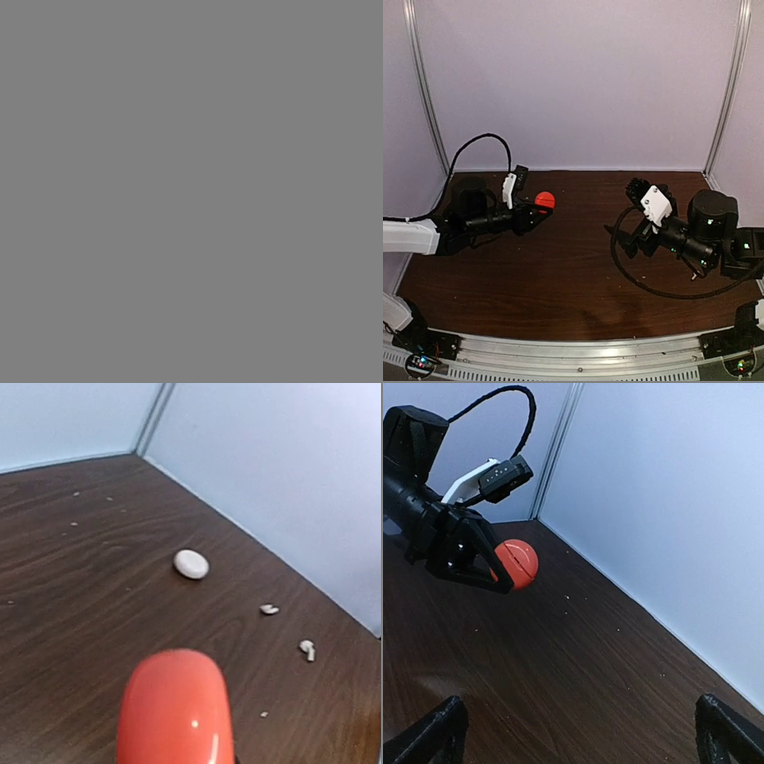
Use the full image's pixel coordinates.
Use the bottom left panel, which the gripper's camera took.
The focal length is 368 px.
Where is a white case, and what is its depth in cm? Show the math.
Pixel: (192, 564)
Endpoints: (174, 556), (208, 573)
Span in pixels = sqrt((208 - 174)^2 + (573 - 556)^2) = 38 px
Actual span ≈ 5.5 cm
Depth = focal length * actual span / span in pixels = 368 * 5.5 / 38 = 53.3 cm
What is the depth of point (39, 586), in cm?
39.6
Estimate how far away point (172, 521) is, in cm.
63.3
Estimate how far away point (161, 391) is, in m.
0.76
